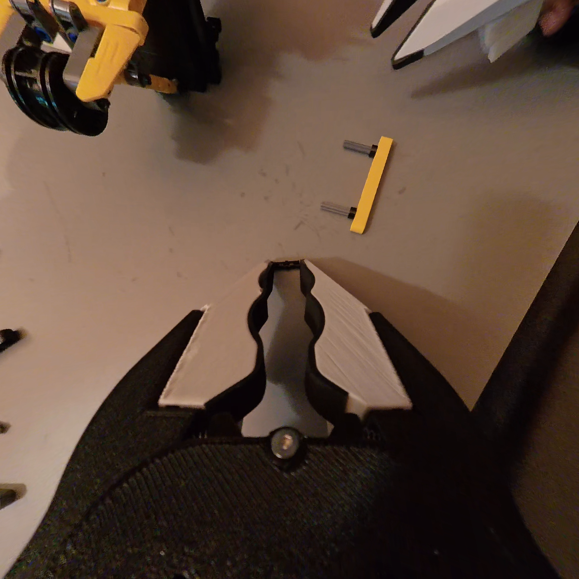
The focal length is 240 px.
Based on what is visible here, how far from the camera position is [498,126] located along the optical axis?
169mm

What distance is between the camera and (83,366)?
146mm

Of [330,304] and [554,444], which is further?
[554,444]

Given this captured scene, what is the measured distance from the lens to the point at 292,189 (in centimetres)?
16.6

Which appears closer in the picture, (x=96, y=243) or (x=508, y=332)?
(x=508, y=332)

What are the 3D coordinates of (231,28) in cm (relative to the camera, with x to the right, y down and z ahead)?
(-4.7, -21.0, 19.6)

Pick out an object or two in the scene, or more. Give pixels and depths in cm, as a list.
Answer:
- small black pin [287,264]: 15.2 cm
- thin yellow beam [371,185]: 15.7 cm

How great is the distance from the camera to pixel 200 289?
154mm

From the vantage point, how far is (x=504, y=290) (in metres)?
0.147

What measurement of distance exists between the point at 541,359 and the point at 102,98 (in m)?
0.265

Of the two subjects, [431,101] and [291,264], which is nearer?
[291,264]

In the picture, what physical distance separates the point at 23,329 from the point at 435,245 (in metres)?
0.265

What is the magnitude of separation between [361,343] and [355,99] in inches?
7.38

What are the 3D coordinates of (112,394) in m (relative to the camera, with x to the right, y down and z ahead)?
(-0.048, 0.029, 0.066)

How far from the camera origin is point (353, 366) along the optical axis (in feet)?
0.242

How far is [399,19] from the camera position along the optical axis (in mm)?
191

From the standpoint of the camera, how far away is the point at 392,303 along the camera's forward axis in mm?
148

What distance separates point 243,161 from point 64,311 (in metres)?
0.153
